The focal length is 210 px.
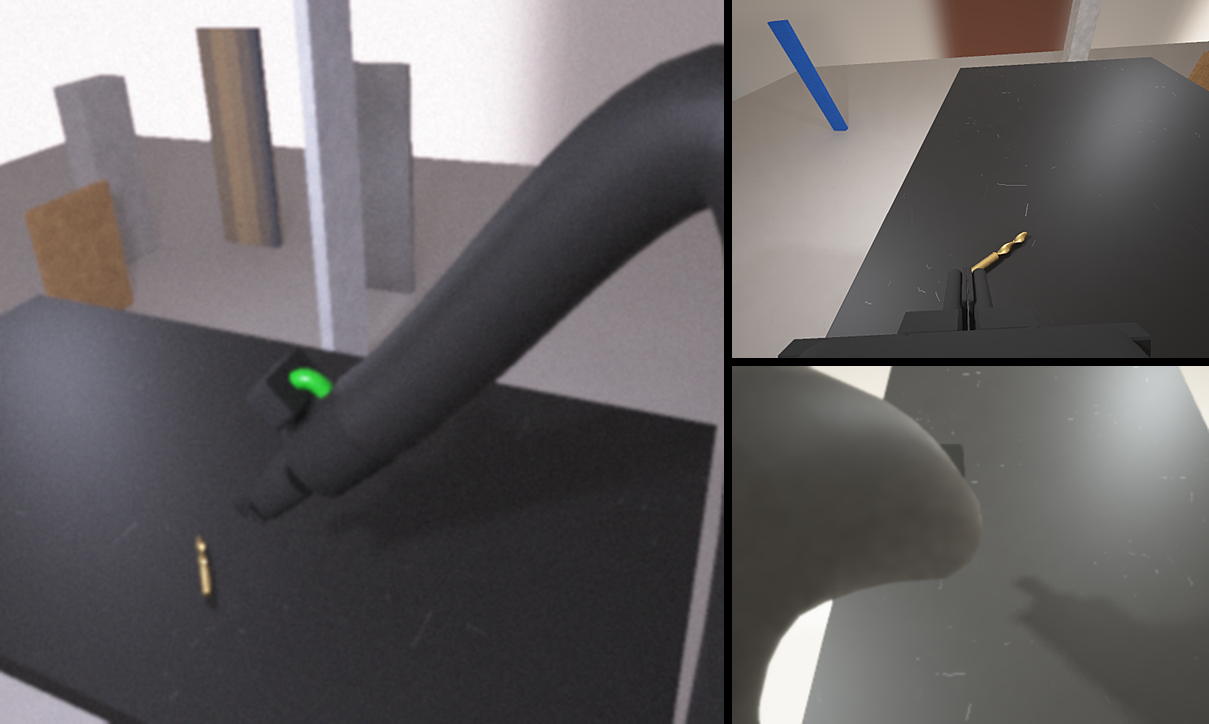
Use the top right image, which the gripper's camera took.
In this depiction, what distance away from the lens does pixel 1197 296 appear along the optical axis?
181 millimetres

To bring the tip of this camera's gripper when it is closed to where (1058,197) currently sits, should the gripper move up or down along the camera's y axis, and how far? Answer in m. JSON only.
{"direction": "up", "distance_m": 0.026}

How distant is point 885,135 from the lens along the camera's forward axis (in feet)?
7.354

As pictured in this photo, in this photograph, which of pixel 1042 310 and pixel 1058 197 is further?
pixel 1058 197

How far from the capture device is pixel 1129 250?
214mm

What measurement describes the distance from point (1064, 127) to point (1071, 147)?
6.3 cm

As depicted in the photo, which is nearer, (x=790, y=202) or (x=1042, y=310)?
(x=1042, y=310)

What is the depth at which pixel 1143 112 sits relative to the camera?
1.312ft

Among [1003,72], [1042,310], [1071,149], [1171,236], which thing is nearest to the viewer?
[1042,310]

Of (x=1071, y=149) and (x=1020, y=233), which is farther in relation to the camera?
(x=1071, y=149)

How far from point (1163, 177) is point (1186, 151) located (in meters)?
0.082

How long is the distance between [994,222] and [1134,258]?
5.68 inches

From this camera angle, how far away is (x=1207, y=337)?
0.529 ft

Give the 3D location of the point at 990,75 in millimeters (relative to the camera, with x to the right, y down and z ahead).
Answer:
(61, -306, 618)

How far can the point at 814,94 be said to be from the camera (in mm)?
2117

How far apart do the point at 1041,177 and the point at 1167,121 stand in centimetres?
27.6

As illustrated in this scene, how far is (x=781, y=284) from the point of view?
1169 mm

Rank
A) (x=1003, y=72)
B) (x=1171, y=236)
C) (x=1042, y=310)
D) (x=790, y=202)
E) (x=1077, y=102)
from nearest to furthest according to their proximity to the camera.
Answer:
(x=1042, y=310)
(x=1171, y=236)
(x=1077, y=102)
(x=1003, y=72)
(x=790, y=202)

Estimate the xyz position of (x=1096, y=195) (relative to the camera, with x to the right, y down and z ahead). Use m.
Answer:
(0.162, 0.022, 0.268)

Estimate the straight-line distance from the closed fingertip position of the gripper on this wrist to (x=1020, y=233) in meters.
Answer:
0.142

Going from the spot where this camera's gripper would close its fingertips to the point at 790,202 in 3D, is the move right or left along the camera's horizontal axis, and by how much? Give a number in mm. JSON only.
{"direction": "left", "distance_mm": 1406}

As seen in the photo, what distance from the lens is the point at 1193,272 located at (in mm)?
194

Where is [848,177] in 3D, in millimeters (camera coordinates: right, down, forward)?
(-1053, -16, 1793)

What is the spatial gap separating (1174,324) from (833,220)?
1725 mm

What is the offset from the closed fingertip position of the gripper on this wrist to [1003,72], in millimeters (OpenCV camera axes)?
(102, -373, 530)

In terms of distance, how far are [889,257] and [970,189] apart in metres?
0.133

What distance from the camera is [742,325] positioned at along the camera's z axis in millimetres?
1037
